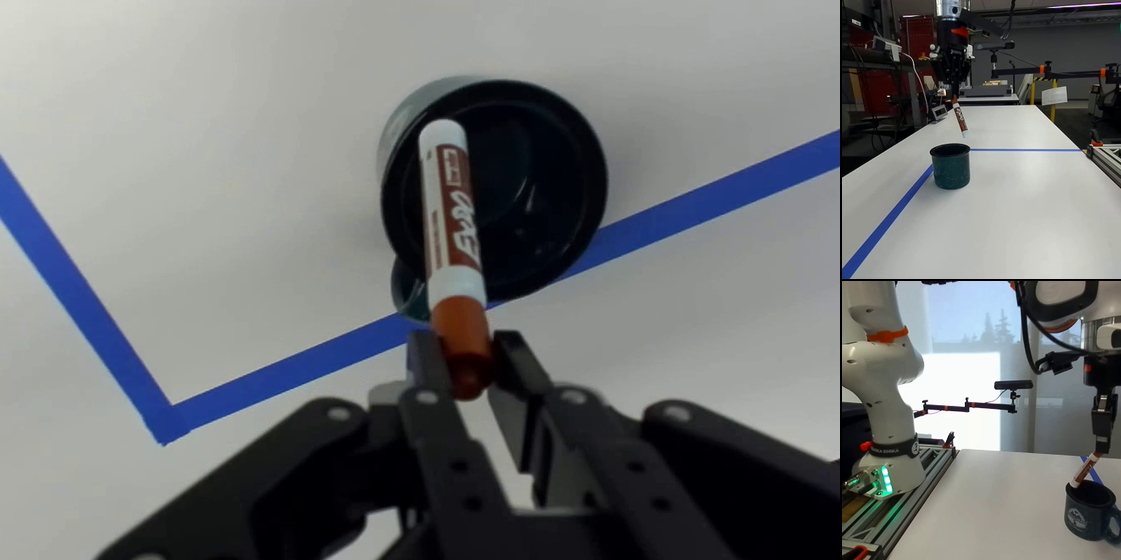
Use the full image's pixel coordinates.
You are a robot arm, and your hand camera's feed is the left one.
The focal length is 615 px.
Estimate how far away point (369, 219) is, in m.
0.378
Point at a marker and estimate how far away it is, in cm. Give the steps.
Pixel: (452, 206)
Opposite edges: (425, 261), (480, 256)
Apparent span = √((480 - 425)² + (261 - 256)²) = 55 px
Physical span ≈ 1.8 cm
Depth = focal length · physical span / apparent span = 615 · 1.8 / 55 = 20.1 cm
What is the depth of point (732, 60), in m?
0.350
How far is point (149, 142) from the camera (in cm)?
35.3
